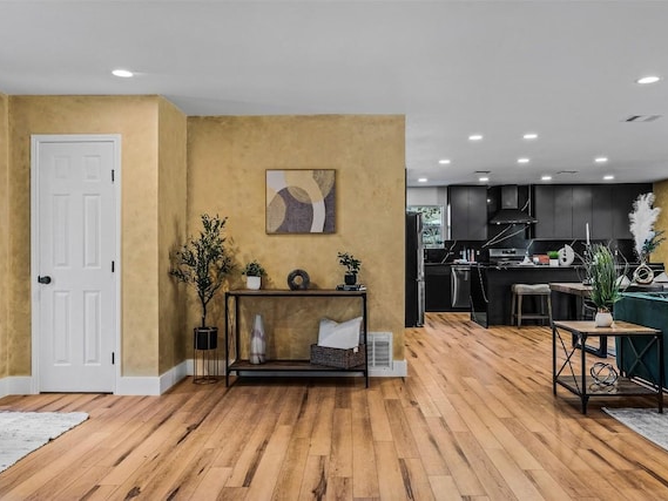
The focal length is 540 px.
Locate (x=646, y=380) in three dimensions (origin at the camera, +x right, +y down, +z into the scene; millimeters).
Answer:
(2425, 1012, 4160)

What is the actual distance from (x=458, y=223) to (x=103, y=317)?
24.0 feet

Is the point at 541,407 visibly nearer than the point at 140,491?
No

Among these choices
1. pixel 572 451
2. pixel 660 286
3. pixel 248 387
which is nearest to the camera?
pixel 572 451

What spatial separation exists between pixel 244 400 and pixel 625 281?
13.4ft

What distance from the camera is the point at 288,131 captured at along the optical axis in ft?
16.6

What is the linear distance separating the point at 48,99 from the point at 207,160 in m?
1.37

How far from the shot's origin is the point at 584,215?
10.1 metres

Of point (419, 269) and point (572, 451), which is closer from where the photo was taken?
point (572, 451)

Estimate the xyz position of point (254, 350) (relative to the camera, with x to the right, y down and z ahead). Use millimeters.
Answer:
(-704, 881, 4741)

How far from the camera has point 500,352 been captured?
6.13m

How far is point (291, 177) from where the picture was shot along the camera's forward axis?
16.5 ft

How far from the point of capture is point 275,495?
2.52 metres

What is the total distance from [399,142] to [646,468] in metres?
3.26

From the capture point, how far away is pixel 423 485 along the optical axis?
2633 millimetres

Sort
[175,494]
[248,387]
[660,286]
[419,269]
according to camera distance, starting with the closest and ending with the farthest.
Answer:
[175,494] → [248,387] → [660,286] → [419,269]

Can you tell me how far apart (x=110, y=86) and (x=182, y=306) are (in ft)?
6.45

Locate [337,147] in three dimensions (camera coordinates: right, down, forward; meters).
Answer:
(0.03, -0.97, 5.04)

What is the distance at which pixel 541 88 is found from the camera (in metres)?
4.28

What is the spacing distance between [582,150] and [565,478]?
17.5ft

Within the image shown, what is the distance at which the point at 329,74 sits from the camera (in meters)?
3.89

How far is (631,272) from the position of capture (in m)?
9.47
